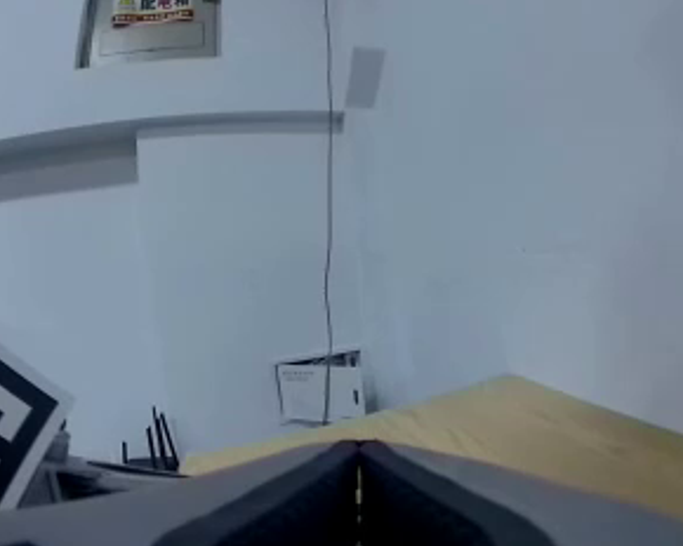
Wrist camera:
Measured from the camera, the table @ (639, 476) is twenty-eight centimetres away.
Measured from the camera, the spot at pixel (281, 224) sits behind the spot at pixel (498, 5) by fifty-seven centimetres.
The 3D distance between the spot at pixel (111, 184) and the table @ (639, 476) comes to one hundred forty-one centimetres.
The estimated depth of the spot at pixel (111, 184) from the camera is one hundred four centimetres.
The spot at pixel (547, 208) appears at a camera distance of fifty-two centimetres.
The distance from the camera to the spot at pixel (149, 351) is one hundred eight centimetres.
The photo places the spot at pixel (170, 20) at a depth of ninety-seven centimetres.
